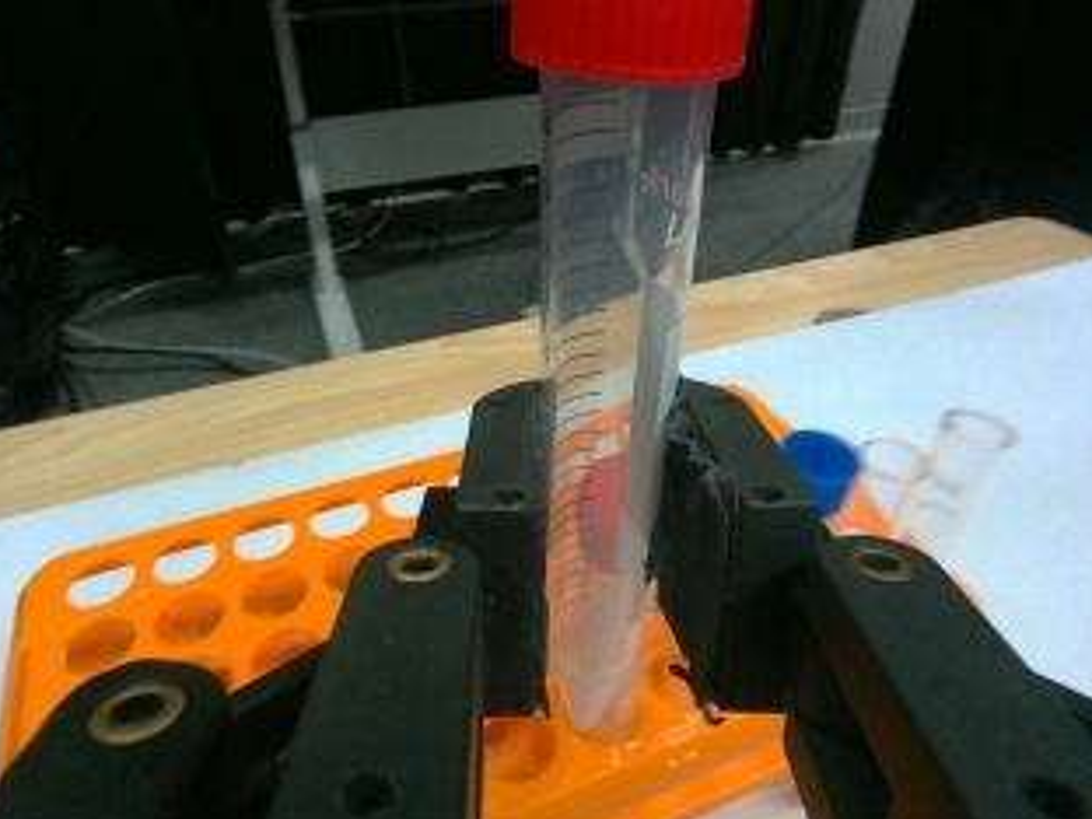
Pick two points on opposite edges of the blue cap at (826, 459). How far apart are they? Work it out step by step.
Real size ≈ 1.5 cm
Endpoints: (808, 430), (847, 493)
Size in pixels = √((847 − 808)² + (493 − 430)²) = 74 px
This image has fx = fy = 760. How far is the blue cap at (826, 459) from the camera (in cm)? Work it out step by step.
Distance from the camera = focal length × real size / size in pixels = 760 × 1.5 / 74 = 15.4 cm
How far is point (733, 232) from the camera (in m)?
1.986
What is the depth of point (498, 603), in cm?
7.7
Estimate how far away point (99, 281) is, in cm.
178.4
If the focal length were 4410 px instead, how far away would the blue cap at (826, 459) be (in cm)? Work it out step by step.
Distance from the camera = focal length × real size / size in pixels = 4410 × 1.5 / 74 = 89.4 cm
